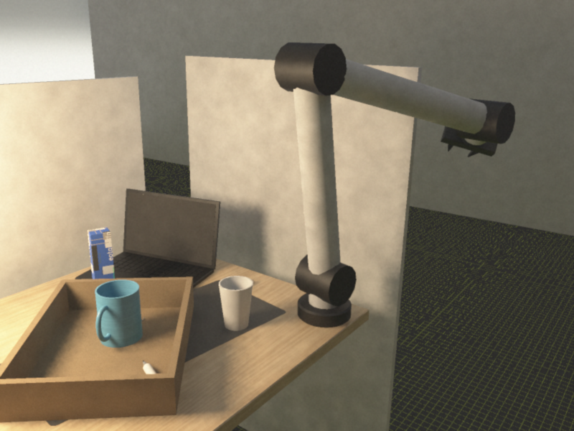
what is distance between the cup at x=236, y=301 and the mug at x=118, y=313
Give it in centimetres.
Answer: ~24 cm
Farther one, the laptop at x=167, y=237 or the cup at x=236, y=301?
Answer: the laptop
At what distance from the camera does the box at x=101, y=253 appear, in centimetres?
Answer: ~128 cm
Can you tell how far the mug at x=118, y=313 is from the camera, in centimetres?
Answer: ~110 cm
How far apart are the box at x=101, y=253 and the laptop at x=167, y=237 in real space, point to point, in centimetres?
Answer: ~28 cm
